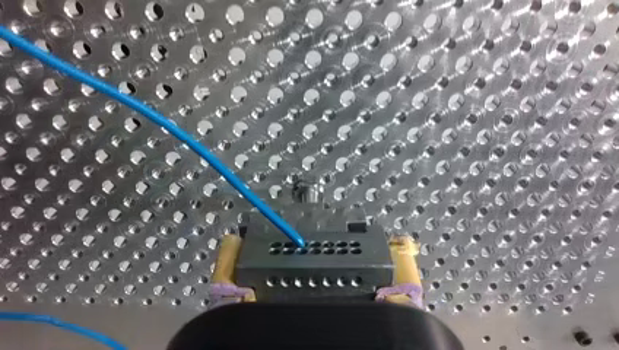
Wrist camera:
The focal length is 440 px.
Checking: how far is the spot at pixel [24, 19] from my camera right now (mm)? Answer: 221 mm or so.
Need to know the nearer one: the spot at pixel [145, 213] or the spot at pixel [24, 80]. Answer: Should be the spot at pixel [24, 80].
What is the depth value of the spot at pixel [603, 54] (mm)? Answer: Close to 232 mm.
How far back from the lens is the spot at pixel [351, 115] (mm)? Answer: 247 mm.
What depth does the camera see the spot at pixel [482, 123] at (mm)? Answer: Somewhere near 250 mm.
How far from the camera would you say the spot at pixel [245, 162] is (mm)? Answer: Looks like 259 mm.
